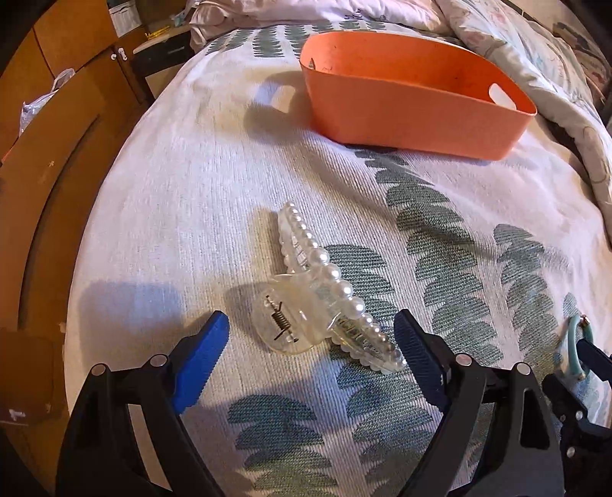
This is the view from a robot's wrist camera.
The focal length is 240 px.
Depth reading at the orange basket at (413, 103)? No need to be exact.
The depth is 12 cm.
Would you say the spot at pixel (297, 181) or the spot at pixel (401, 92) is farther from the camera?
The spot at pixel (297, 181).
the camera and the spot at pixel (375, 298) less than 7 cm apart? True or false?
False.
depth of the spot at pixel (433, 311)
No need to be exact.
I'd say 12 cm.
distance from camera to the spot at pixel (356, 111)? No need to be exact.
Its depth is about 14 cm.
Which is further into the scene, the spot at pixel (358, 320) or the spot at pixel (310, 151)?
The spot at pixel (310, 151) sits farther back.
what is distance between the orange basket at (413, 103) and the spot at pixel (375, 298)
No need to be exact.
I'd say 12 cm.
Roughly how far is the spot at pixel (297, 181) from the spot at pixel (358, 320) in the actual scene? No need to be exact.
Around 10 cm, point to point.
